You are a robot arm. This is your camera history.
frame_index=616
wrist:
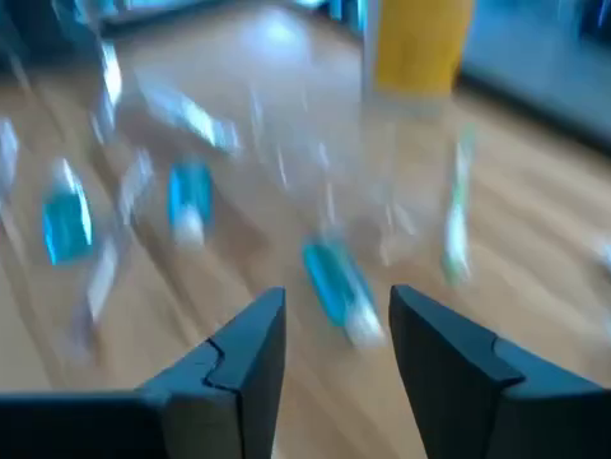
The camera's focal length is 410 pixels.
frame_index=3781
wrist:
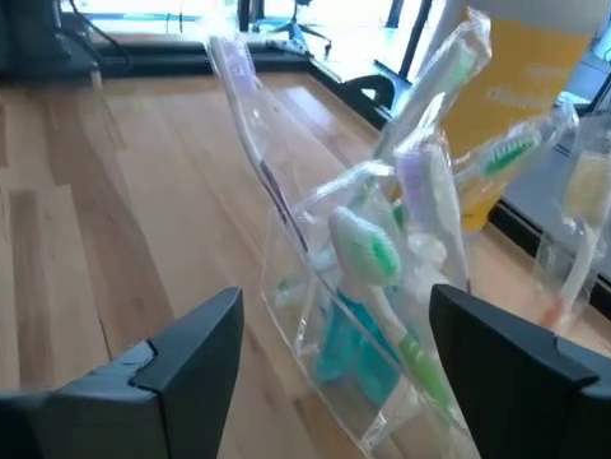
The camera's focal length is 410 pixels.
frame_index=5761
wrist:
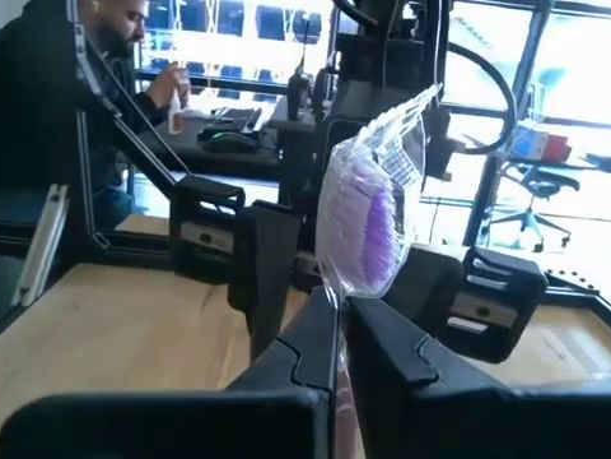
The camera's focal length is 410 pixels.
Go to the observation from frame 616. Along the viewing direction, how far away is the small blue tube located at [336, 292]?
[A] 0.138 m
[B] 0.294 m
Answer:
B
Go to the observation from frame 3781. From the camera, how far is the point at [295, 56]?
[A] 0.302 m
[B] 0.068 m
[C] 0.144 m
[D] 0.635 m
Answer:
D
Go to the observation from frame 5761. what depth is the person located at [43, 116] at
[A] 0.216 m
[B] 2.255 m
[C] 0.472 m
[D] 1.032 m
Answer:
C
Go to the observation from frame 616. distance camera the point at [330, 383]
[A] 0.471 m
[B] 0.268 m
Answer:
B
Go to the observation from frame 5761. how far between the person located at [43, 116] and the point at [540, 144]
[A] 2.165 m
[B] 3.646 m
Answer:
A
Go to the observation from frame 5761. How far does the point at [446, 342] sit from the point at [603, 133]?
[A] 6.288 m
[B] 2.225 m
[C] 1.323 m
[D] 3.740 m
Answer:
D
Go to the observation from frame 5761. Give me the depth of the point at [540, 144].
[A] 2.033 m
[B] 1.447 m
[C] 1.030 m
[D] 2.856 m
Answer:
A
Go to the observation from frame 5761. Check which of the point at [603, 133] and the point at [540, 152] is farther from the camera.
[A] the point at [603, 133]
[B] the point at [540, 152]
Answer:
A
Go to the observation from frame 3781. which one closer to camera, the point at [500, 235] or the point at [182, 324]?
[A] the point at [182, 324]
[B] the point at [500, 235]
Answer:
A
